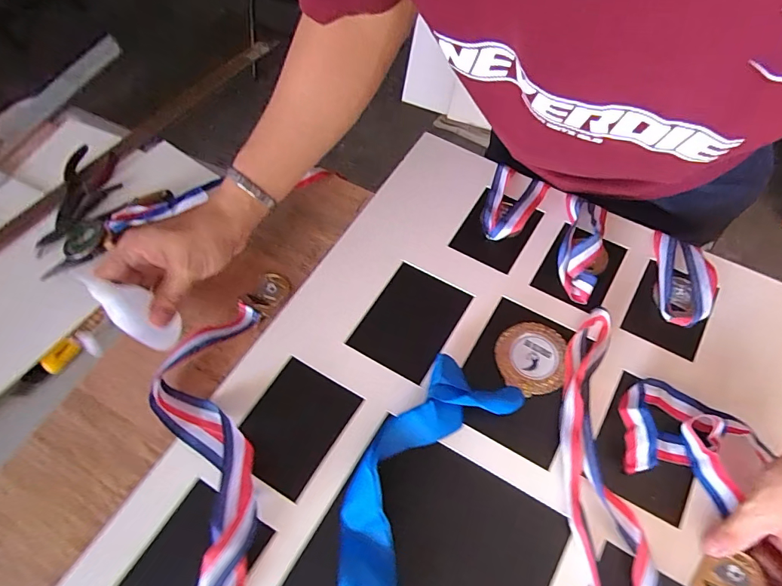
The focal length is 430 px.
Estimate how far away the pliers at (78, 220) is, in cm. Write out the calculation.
Edges: (104, 155), (61, 271)
Actual span parallel to the image plane: about 14.2 cm
Apparent span = sqrt((104 - 61)^2 + (271 - 155)^2) = 124 px
Depth = focal length * actual span / apparent span = 430 * 14.2 / 124 = 49.2 cm
